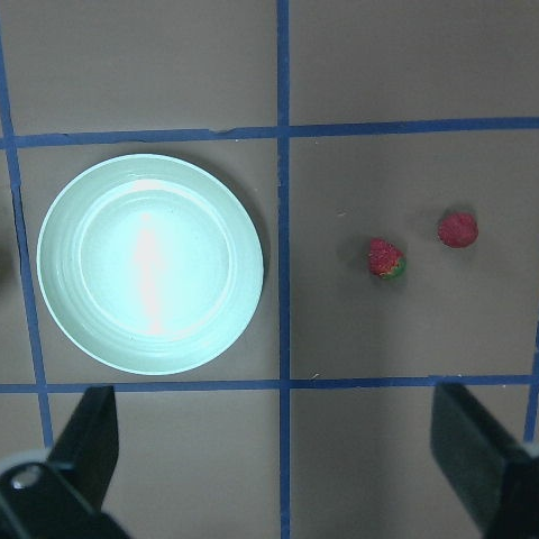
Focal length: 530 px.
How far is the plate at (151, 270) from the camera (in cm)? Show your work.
True span ≈ 19.5 cm
Edge pixels: (37, 263), (262, 263)
Span in the image = 262 - 37 = 225 px
Depth = focal length · true span / span in the image = 530 · 19.5 / 225 = 45.9 cm
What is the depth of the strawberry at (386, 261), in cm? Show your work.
True span ≈ 3.2 cm
Edge pixels: (386, 241), (386, 279)
Span in the image = 279 - 241 = 38 px
Depth = focal length · true span / span in the image = 530 · 3.2 / 38 = 44.6 cm
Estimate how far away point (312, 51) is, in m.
0.431
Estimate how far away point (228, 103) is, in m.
0.444
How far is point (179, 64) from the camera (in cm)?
43.7
